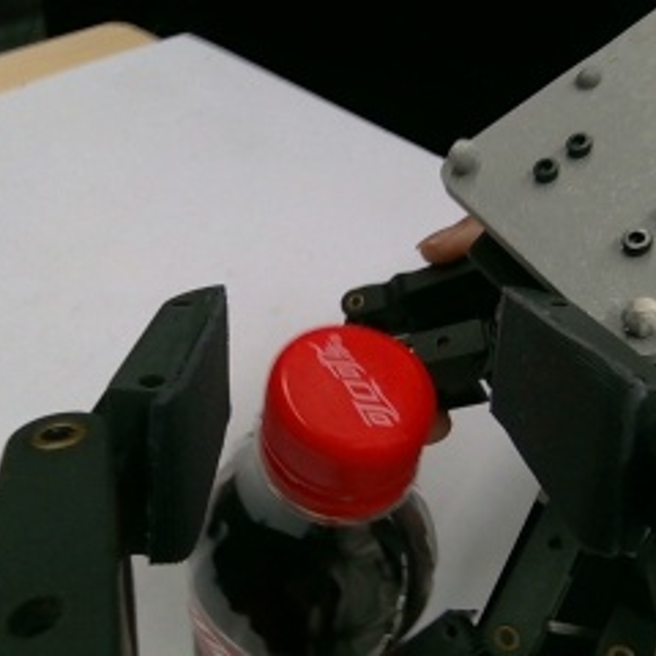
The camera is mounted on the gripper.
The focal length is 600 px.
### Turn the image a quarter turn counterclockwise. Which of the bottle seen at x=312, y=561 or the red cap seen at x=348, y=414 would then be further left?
The red cap.

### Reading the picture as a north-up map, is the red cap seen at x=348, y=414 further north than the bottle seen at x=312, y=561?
Yes.

